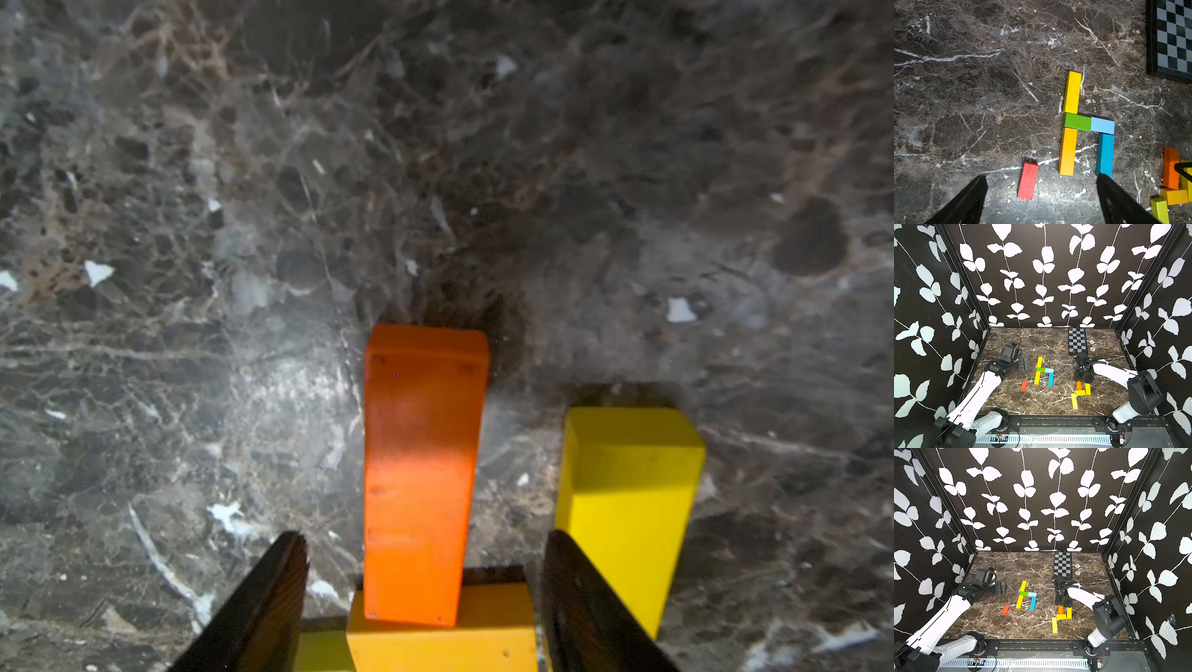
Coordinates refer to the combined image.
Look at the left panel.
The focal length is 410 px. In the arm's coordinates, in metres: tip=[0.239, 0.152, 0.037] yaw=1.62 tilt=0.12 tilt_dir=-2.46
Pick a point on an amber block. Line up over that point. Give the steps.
Amber block: at (442, 643)
Where the gripper would land: (427, 494)
Error right in the picture ≈ 0.006 m
Error up in the picture ≈ -0.057 m
Picture right, in the arm's axes = (cos(yaw), sin(yaw)) = (cos(1.62), sin(1.62)) = (-0.049, 0.999)
Picture up, in the arm's axes = (-sin(yaw), cos(yaw)) = (-0.999, -0.049)
Move = error right × picture right + error up × picture up = 0.006 × (-0.049, 0.999) + (-0.057) × (-0.999, -0.049) = (0.057, 0.009) m
Target = tip + move = (0.239, 0.152) + (0.057, 0.009) = (0.296, 0.161) m
Length of the move = √(0.057² + 0.009²) = 0.058 m
Lined up before moving (within 0.02 m)? 0.058 ≥ 0.02, so no
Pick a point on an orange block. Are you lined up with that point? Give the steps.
Orange block: at (420, 472)
Where the gripper would land: (427, 494)
Error right in the picture ≈ -0.002 m
Error up in the picture ≈ 0.006 m
Picture right, in the arm's axes = (cos(yaw), sin(yaw)) = (cos(1.62), sin(1.62)) = (-0.049, 0.999)
Picture up, in the arm's axes = (-sin(yaw), cos(yaw)) = (-0.999, -0.049)
Move = error right × picture right + error up × picture up = -0.002 × (-0.049, 0.999) + 0.006 × (-0.999, -0.049) = (-0.006, -0.002) m
Target = tip + move = (0.239, 0.152) + (-0.006, -0.002) = (0.233, 0.150) m
Length of the move = √((-0.006)² + (-0.002)²) = 0.006 m
Lined up (within 0.02 m)? 0.006 < 0.02, so yes
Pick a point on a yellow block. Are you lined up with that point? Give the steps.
Yellow block: at (627, 498)
Where the gripper would land: (427, 494)
Error right in the picture ≈ 0.051 m
Error up in the picture ≈ 0.002 m
Picture right, in the arm's axes = (cos(yaw), sin(yaw)) = (cos(1.62), sin(1.62)) = (-0.049, 0.999)
Picture up, in the arm's axes = (-sin(yaw), cos(yaw)) = (-0.999, -0.049)
Move = error right × picture right + error up × picture up = 0.051 × (-0.049, 0.999) + 0.002 × (-0.999, -0.049) = (-0.004, 0.051) m
Target = tip + move = (0.239, 0.152) + (-0.004, 0.051) = (0.235, 0.203) m
Length of the move = √((-0.004)² + 0.051²) = 0.051 m
Lined up (within 0.02 m)? 0.051 ≥ 0.02, so no
